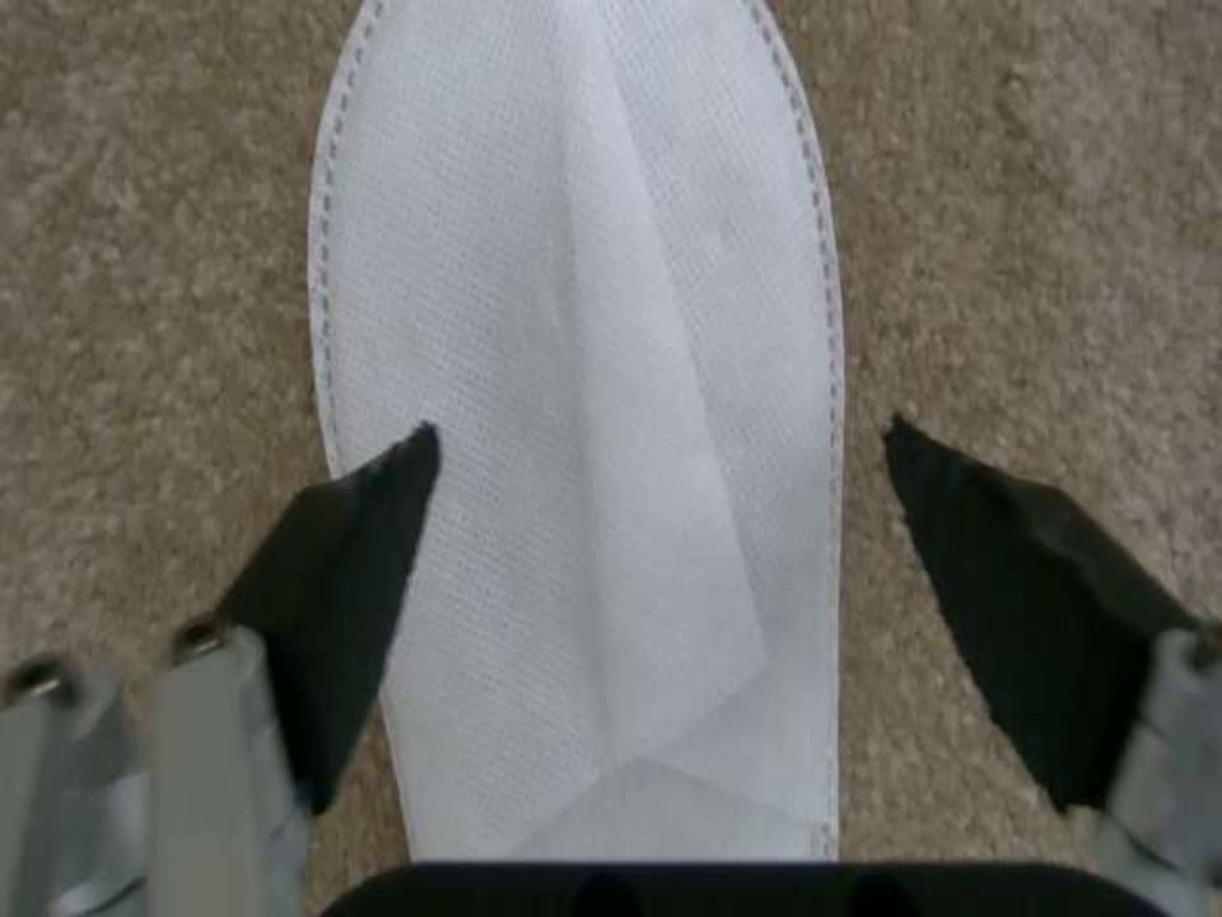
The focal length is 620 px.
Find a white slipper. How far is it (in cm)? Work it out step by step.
Pixel: (574, 250)
Opposite edges: (322, 429), (839, 429)
Size in the image = 839 − 322 = 517 px
Real size ≈ 11.7 cm
Distance from the camera = focal length × real size / size in the image = 620 × 11.7 / 517 = 14.0 cm
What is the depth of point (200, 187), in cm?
13.6
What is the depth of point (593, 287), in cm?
13.3
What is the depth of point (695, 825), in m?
0.140
